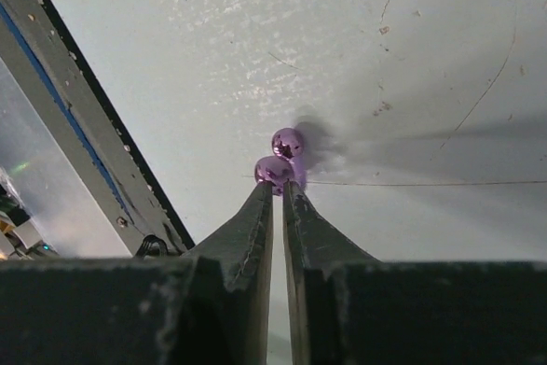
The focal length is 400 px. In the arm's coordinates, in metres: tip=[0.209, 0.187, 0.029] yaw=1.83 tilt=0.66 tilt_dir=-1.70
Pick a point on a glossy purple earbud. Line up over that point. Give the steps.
Glossy purple earbud: pixel (274, 168)
Spot straight below the gripper: (307, 160)
Gap right in the picture ≈ -0.006 m
Gap up in the picture ≈ 0.004 m
Picture right, in the arm's axes = (cos(yaw), sin(yaw)) = (cos(1.83), sin(1.83)) = (-0.256, 0.967)
Picture up, in the arm's axes = (-sin(yaw), cos(yaw)) = (-0.967, -0.256)
Move = gap right · picture right + gap up · picture up = -0.006 · (-0.256, 0.967) + 0.004 · (-0.967, -0.256) = (-0.002, -0.007) m
New position = tip + move = (0.209, 0.187) + (-0.002, -0.007) = (0.207, 0.180) m
Distance to move = √((-0.002)² + (-0.007)²) = 0.007 m
Already lined up (within 0.02 m)? 0.007 < 0.02, so yes
